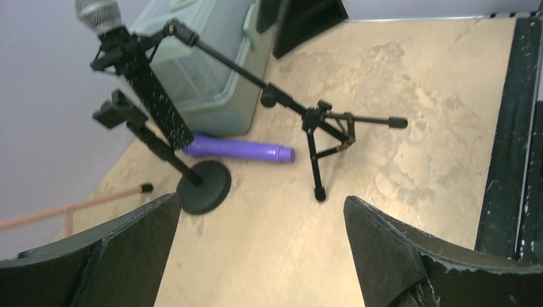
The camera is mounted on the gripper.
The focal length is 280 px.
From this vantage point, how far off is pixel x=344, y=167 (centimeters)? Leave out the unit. 44.1
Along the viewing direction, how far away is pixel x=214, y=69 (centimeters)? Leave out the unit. 44.5
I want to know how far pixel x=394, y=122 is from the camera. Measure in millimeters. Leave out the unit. 330
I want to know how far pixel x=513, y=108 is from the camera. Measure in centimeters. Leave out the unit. 40.3
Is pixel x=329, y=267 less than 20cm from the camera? no
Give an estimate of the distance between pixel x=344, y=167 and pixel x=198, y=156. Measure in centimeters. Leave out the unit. 28.1
